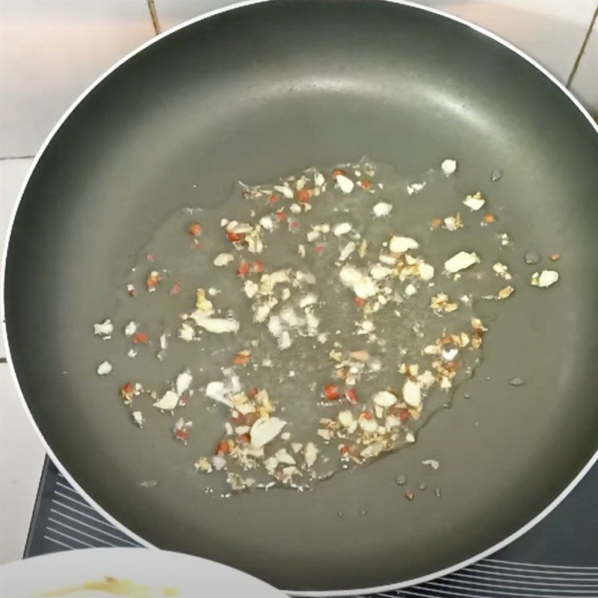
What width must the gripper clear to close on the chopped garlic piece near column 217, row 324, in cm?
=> 0.7
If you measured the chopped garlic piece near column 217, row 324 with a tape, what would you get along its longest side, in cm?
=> 2.0
